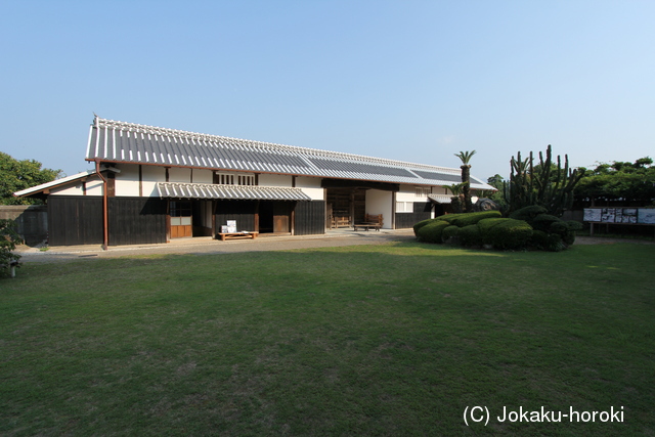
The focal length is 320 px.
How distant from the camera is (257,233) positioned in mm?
16781

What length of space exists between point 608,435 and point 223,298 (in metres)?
4.97

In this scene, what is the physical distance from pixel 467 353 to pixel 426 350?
423mm

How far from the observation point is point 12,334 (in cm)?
395

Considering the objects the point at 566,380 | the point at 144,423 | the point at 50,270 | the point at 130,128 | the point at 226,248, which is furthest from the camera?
the point at 130,128

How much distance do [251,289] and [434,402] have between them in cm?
426

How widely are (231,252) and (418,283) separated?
7431mm

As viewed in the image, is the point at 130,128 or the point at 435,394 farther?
the point at 130,128

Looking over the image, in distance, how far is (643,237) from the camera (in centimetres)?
1673

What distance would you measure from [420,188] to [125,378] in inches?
982

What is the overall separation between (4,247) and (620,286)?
42.3 ft

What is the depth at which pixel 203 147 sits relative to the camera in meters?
17.0

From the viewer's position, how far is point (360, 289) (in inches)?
244

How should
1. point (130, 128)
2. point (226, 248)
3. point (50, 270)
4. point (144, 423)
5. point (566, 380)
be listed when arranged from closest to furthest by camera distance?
1. point (144, 423)
2. point (566, 380)
3. point (50, 270)
4. point (226, 248)
5. point (130, 128)

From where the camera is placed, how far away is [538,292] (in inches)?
238

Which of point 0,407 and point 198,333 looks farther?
point 198,333

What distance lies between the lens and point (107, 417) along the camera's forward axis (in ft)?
7.91

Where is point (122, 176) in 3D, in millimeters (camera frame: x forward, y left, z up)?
(13570, 8597, 1758)

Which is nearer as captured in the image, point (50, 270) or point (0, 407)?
point (0, 407)

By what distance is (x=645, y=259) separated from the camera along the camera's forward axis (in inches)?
393

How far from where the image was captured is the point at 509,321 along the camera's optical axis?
4426 millimetres

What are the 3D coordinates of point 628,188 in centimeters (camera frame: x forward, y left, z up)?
(1748, -1627, 160)

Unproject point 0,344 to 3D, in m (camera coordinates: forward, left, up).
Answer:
(3.66, 3.69, -1.42)
